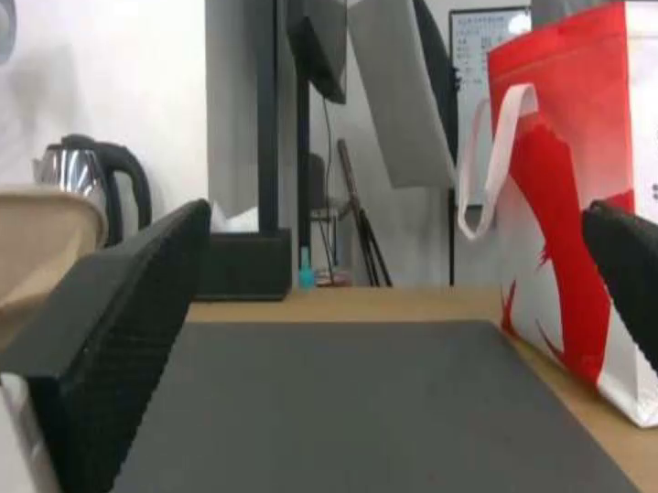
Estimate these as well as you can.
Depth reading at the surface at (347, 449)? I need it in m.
0.375
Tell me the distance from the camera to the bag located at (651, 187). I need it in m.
0.370
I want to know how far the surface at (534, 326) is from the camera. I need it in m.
0.515
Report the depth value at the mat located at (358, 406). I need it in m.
0.448
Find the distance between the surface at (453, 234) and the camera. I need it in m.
2.758
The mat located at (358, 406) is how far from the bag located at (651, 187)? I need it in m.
0.311
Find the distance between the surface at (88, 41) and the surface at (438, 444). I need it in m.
0.927
